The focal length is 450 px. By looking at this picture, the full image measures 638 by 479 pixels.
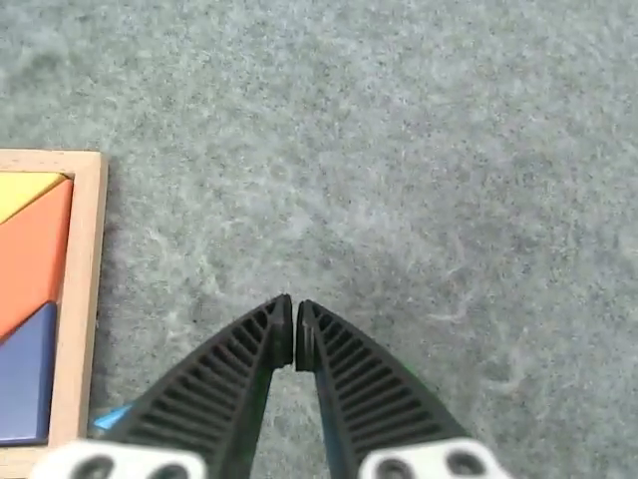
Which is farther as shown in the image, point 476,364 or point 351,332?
point 476,364

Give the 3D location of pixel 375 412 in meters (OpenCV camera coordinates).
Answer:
(0.009, 0.033, 0.087)

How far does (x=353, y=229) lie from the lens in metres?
0.200

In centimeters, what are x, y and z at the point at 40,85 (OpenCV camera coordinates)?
(-12.7, -6.8, 19.8)

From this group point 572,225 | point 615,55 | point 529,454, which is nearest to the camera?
point 529,454

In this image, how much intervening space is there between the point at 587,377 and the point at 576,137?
0.385 ft

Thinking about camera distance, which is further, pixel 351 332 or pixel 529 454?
pixel 529 454

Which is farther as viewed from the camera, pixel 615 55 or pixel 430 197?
pixel 615 55

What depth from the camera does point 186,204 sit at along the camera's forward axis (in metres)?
0.193

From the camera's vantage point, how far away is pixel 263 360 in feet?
0.355

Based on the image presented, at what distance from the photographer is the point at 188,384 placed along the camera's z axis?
9.2cm

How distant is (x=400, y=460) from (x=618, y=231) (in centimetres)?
19.7

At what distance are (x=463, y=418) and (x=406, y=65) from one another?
0.167m

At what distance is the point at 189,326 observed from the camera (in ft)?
0.592

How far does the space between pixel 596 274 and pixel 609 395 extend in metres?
0.054

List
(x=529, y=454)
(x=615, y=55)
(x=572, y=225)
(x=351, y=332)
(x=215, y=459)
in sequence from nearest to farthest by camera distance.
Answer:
1. (x=215, y=459)
2. (x=351, y=332)
3. (x=529, y=454)
4. (x=572, y=225)
5. (x=615, y=55)

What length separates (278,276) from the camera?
7.47 inches

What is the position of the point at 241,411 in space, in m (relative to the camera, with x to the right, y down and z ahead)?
(-0.017, 0.034, 0.088)

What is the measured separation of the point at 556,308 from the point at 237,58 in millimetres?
188

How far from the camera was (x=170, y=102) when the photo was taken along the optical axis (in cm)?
20.4

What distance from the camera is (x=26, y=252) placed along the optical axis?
6.81 inches

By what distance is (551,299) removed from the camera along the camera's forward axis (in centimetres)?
20.4

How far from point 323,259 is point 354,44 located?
11.2 centimetres
